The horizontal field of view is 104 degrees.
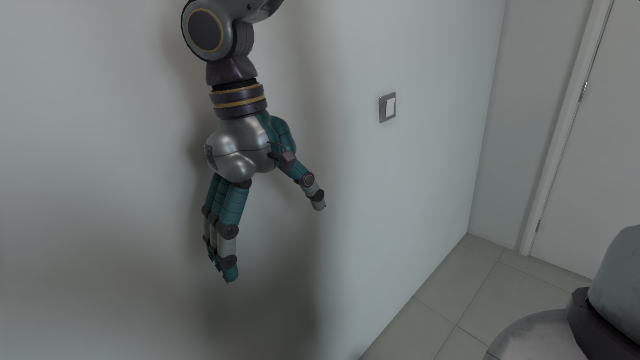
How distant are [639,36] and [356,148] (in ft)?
4.18

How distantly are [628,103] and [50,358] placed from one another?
203.6 cm

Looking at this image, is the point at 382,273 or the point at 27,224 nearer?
the point at 27,224

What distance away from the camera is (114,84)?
391 millimetres

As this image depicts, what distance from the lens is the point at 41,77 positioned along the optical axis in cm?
34.1

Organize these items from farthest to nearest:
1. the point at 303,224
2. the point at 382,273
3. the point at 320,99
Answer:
the point at 382,273
the point at 303,224
the point at 320,99

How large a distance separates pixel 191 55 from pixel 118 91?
132 millimetres

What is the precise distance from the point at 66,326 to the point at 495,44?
1890mm

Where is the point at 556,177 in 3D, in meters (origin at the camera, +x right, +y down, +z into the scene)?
(1.311, -0.014, 1.388)

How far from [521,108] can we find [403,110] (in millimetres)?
932

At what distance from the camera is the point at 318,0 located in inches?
22.83

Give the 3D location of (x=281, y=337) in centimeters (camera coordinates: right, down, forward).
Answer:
(-12.6, 51.7, 82.2)

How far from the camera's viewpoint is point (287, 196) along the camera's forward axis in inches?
26.68

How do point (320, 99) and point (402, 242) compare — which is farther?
point (402, 242)

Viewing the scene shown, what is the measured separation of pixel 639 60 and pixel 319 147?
55.60 inches

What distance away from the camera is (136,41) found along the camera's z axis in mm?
394

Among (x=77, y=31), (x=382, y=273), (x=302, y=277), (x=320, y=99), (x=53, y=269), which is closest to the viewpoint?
(x=77, y=31)

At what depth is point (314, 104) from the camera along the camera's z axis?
2.143 ft

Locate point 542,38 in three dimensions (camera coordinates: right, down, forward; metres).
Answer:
(1.077, -0.685, 1.212)

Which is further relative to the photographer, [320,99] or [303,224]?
[303,224]

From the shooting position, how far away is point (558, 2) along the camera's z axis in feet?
3.70

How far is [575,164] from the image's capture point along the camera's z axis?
1.31 meters

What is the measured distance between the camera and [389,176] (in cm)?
98.8
